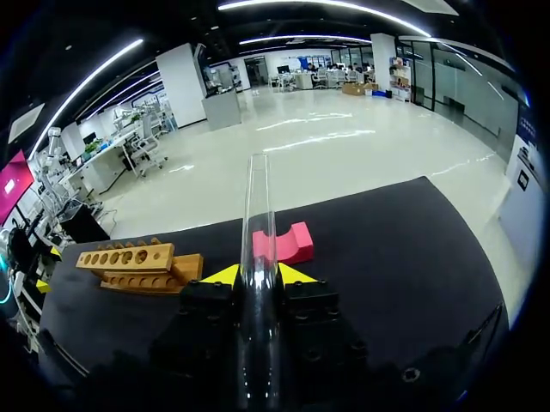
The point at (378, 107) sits 334 cm from the camera.
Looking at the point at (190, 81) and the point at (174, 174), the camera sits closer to the point at (174, 174).
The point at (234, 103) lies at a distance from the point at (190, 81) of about 175 cm.
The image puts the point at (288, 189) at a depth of 168 cm.
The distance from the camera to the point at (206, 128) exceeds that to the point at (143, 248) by 363 cm.
